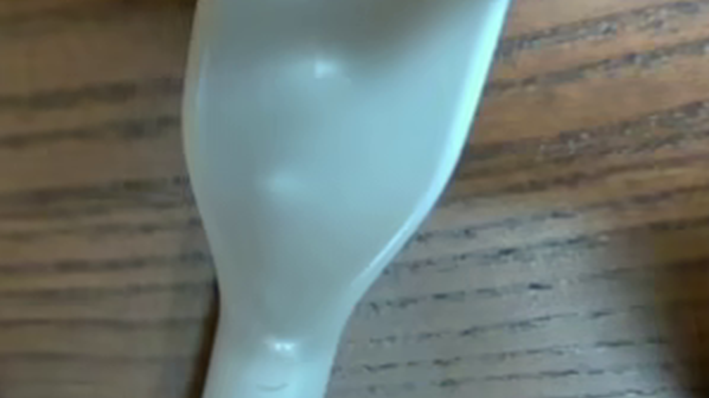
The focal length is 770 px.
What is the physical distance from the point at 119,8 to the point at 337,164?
0.96 inches

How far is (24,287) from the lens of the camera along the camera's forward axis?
8.8 cm

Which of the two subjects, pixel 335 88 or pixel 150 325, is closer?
pixel 335 88

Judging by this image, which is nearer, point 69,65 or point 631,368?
point 69,65

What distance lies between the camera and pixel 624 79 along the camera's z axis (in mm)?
70

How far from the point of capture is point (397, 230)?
0.08m

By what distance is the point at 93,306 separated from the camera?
0.09 meters

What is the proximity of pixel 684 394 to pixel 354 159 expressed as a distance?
5.4cm

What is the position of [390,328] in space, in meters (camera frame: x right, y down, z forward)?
(0.004, 0.015, 0.090)

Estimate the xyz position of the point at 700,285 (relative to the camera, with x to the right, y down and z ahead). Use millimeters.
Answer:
(38, 9, 85)

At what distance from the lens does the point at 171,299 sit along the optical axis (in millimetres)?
88

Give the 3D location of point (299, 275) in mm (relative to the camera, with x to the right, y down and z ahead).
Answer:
(-6, 8, 85)

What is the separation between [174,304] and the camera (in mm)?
89

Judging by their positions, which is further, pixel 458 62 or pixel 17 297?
pixel 17 297

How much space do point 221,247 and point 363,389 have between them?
0.03m

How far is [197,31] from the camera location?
6.8 centimetres

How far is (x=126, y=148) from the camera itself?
7.6 centimetres

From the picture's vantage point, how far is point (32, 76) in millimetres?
72

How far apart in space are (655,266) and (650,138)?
17mm

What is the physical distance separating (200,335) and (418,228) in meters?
0.03
